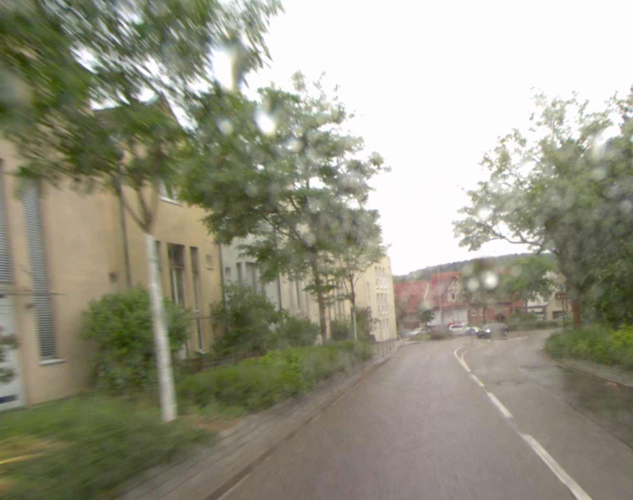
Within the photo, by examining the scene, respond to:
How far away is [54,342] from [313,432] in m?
6.66

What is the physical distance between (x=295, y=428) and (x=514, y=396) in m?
5.71

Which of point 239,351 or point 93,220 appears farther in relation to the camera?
point 239,351

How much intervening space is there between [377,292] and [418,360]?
24.5 meters

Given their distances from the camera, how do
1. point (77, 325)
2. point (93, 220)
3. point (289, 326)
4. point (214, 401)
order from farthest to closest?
1. point (289, 326)
2. point (93, 220)
3. point (77, 325)
4. point (214, 401)

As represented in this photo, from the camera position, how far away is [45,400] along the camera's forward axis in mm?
11021

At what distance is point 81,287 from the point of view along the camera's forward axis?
12419 millimetres

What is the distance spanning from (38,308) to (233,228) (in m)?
5.56

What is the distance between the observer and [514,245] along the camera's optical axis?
22299 mm

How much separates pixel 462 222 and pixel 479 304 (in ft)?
152

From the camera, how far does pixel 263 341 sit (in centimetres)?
1966

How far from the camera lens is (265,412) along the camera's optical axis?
729 cm

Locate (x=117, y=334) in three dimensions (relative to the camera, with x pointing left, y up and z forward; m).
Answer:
(4.02, -1.86, 11.11)

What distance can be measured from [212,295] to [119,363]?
9.10 meters

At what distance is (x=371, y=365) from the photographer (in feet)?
62.5

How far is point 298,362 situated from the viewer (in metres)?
10.0

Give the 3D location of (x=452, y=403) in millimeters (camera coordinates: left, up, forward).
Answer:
(-2999, -3317, 9872)

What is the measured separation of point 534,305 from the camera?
71187 millimetres

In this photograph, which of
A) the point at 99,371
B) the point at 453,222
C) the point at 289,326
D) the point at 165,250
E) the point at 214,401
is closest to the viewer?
the point at 214,401

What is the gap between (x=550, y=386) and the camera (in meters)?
11.5

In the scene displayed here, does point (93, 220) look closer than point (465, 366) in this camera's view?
Yes

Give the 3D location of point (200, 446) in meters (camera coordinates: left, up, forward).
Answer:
(1.25, -2.20, 5.50)
